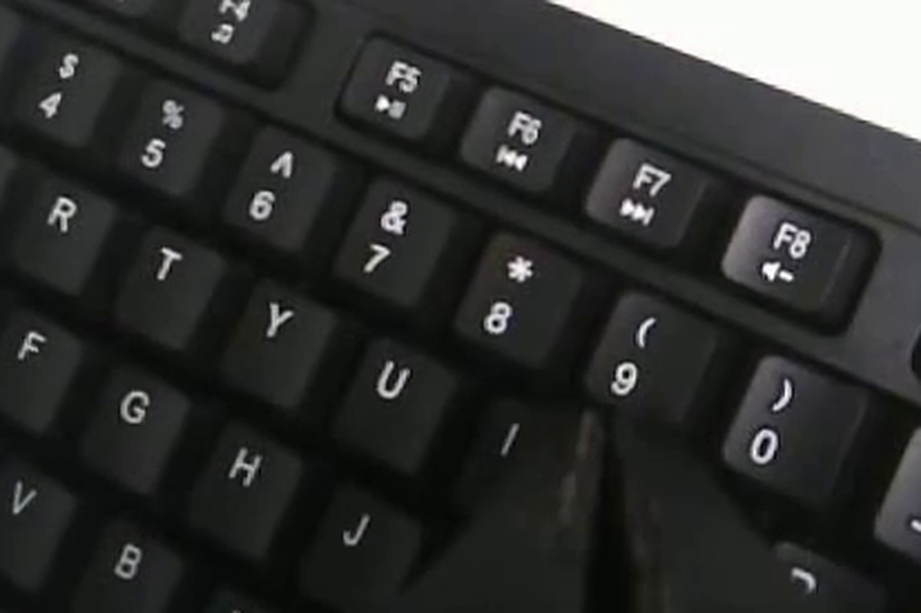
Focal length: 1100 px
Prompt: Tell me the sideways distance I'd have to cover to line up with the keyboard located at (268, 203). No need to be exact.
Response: 0.05 m to the left

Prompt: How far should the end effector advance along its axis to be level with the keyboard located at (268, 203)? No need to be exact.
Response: 0.05 m

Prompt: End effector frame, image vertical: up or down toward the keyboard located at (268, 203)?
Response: up

